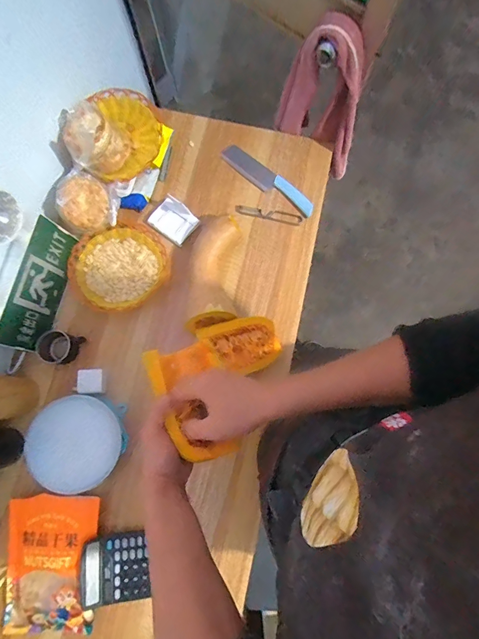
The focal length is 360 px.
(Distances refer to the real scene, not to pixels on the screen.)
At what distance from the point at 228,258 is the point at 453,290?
4.530 ft

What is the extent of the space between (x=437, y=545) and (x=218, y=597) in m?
0.295

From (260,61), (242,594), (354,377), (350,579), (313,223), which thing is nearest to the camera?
(350,579)

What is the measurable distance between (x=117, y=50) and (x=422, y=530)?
50.73 inches

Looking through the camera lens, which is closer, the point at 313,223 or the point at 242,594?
the point at 242,594

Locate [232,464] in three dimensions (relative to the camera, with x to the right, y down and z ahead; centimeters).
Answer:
(-1.5, 30.8, 76.6)

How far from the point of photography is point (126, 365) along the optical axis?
783mm

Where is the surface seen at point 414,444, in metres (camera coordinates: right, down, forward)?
(0.125, 0.089, 0.257)

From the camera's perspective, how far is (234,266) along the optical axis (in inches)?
32.77

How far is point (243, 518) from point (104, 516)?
277mm

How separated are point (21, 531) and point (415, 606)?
2.546 ft

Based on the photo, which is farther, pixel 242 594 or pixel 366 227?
pixel 366 227

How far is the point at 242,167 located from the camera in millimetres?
881

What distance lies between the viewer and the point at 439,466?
8.80 inches

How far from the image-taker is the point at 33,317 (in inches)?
29.34

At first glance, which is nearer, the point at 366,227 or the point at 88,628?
the point at 88,628

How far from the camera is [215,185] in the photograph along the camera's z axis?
88.7 centimetres

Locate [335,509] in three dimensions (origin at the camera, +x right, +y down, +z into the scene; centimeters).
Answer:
(7.5, 14.9, 28.3)

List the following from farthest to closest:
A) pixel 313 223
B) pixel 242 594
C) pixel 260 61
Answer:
pixel 260 61 → pixel 313 223 → pixel 242 594

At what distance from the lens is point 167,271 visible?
800 mm

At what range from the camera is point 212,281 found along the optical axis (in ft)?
2.443

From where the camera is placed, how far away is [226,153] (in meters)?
0.886

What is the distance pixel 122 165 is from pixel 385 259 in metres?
1.239
